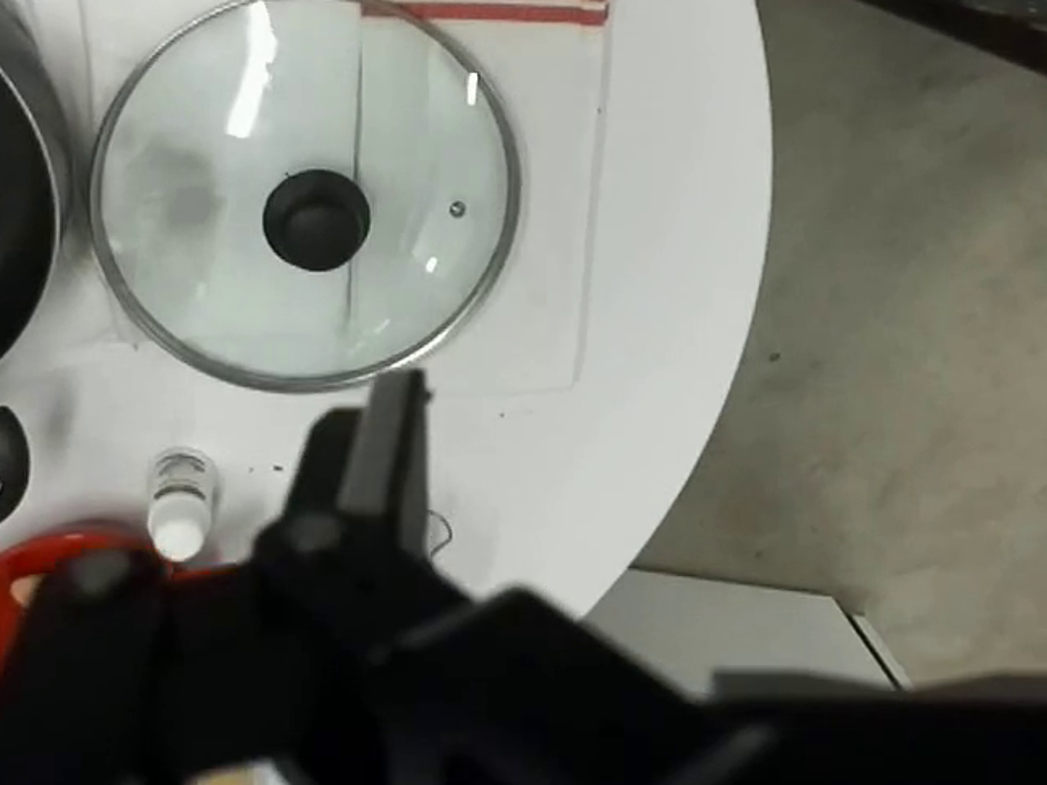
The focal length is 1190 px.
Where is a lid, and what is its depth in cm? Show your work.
Position in the image: (308, 161)
Edge pixels: (93, 190), (518, 190)
Size in pixels = 518 - 93 = 425 px
Physical size ≈ 24.2 cm
Depth = focal length * physical size / size in pixels = 1190 * 24.2 / 425 = 67.8 cm
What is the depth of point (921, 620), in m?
1.842
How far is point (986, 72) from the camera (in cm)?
149.5
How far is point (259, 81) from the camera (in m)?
0.657
